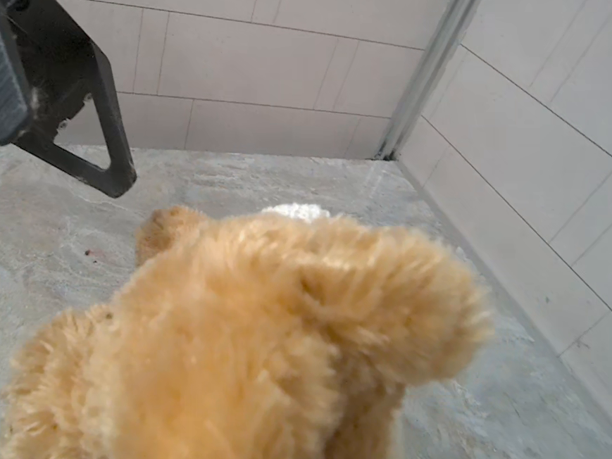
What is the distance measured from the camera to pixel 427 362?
9.1 cm

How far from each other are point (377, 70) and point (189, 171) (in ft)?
1.21

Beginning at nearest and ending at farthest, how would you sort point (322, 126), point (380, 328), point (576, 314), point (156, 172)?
point (380, 328) < point (156, 172) < point (576, 314) < point (322, 126)

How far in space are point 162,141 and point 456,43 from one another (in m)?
0.49

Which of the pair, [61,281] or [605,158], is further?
[605,158]

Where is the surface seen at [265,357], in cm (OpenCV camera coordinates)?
(-0.8, 2.0, 8.1)

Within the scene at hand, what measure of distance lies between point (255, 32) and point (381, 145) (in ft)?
1.11

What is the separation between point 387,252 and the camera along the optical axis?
9.2 cm

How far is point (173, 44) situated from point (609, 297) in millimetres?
615

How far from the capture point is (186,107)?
722mm

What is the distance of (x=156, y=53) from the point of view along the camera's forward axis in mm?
649

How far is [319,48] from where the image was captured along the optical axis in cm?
75.3

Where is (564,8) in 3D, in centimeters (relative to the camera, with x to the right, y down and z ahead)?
(31.1, -26.3, 66.8)

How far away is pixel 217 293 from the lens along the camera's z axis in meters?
0.08

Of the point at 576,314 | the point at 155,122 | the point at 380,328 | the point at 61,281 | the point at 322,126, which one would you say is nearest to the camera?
the point at 380,328

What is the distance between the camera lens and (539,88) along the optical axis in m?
0.70

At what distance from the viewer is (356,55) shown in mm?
787

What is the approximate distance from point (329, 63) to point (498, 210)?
32.0cm

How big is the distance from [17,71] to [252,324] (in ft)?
0.34

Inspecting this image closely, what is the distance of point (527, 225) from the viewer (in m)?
0.71

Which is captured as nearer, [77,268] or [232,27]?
[77,268]

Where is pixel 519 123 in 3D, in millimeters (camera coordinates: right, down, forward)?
(278, -138, 722)

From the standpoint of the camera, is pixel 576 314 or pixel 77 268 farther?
pixel 576 314
